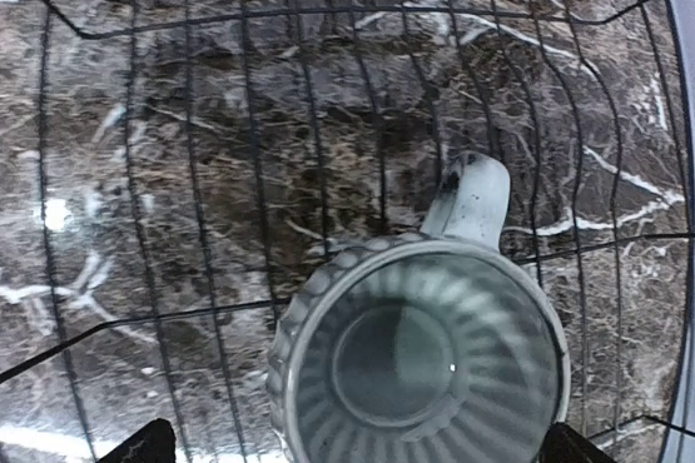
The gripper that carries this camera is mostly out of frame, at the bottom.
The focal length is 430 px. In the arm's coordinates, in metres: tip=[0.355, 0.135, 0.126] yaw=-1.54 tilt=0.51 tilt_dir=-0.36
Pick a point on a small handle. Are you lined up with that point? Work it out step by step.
Small handle: at (471, 203)
Spot straight below the gripper: (311, 347)
Offset right in the image ~ 0.041 m
Offset up in the image ~ 0.063 m
Image right, in the arm's axes = (cos(yaw), sin(yaw)) = (cos(-1.54), sin(-1.54)) = (0.031, -1.000)
Image up, in the arm's axes = (-sin(yaw), cos(yaw)) = (1.000, 0.031)
Move = offset right * image right + offset up * image up = 0.041 * (0.031, -1.000) + 0.063 * (1.000, 0.031) = (0.064, -0.039) m
Goal = tip + move = (0.355, 0.135) + (0.064, -0.039) = (0.419, 0.096) m
Length of the move = sqrt(0.064**2 + (-0.039)**2) = 0.075 m
Lined up (within 0.02 m)? 0.075 >= 0.02, so no
